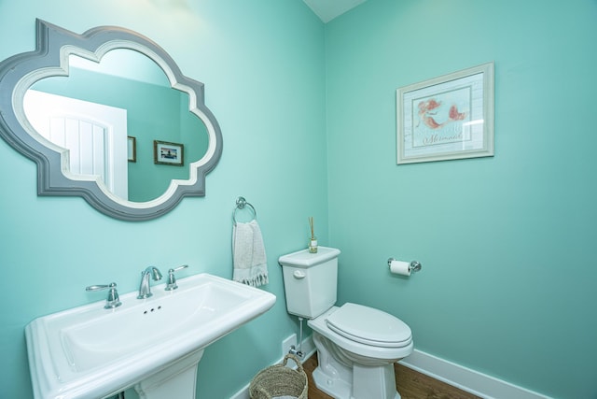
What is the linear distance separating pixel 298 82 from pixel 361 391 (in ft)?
6.56

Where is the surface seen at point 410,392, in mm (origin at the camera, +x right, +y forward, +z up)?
(676, 1416, -1162)

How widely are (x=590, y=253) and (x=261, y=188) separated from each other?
170 centimetres

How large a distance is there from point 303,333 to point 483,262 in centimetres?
128

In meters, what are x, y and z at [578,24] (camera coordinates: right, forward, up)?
(1.35, 1.14, 0.84)

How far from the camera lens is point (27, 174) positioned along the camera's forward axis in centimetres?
74

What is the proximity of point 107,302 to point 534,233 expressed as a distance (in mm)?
1977

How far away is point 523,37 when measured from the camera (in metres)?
1.25

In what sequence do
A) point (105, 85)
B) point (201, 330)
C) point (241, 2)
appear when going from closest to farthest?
1. point (201, 330)
2. point (105, 85)
3. point (241, 2)

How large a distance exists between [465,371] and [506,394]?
0.63 ft

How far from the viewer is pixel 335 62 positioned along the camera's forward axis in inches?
76.5

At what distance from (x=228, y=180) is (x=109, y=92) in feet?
1.95

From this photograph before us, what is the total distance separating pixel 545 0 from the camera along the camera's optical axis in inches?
47.2

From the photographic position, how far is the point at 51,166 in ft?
2.52

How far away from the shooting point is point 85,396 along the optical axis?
1.47ft

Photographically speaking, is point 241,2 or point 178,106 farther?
point 241,2

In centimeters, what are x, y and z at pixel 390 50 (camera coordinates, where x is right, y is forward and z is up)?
(65, 166, 105)

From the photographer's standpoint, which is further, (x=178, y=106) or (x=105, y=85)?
(x=178, y=106)

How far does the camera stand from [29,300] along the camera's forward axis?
0.74m

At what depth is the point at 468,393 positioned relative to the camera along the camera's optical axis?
1.40 meters

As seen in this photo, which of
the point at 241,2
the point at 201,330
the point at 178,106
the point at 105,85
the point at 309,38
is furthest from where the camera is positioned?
the point at 309,38

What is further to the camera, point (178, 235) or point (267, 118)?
point (267, 118)

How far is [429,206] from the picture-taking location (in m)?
1.54
